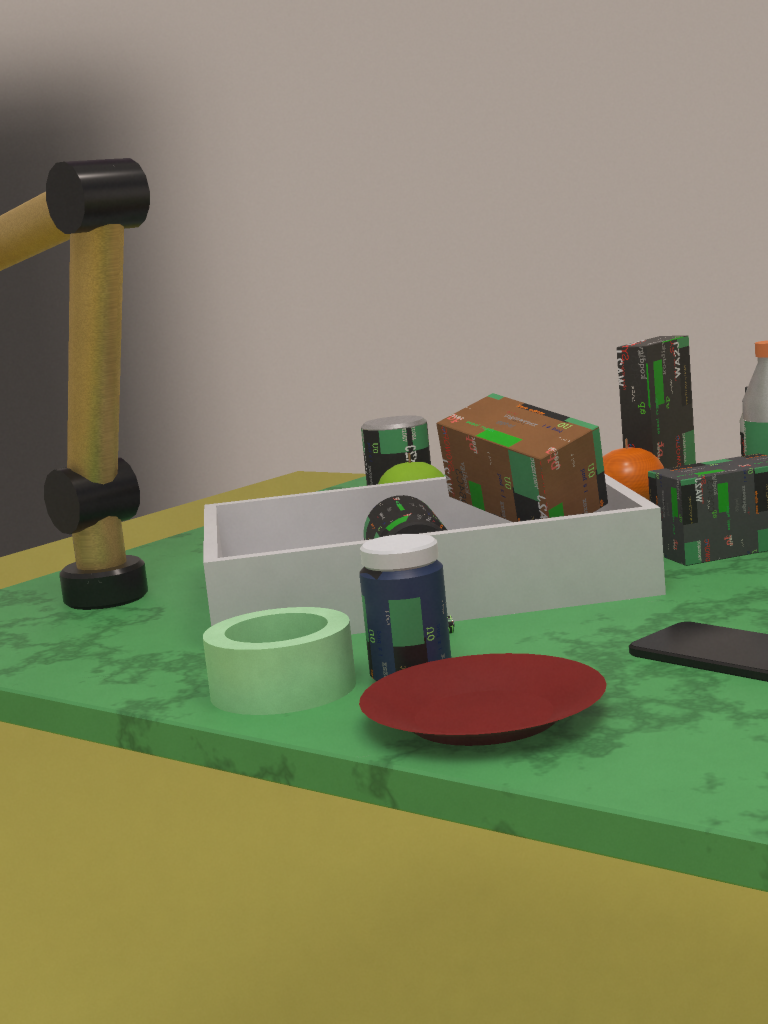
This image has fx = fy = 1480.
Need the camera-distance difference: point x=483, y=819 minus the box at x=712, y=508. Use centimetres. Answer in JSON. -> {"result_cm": -44.7}
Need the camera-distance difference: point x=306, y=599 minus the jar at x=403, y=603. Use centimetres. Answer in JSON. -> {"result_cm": 16.2}
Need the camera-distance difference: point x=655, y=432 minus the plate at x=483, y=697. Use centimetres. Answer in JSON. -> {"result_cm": 57.0}
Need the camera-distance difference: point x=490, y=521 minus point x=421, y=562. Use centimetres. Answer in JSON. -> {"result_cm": 42.4}
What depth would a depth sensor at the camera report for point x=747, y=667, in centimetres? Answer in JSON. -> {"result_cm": 101.5}
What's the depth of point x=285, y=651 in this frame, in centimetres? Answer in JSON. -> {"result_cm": 103.2}
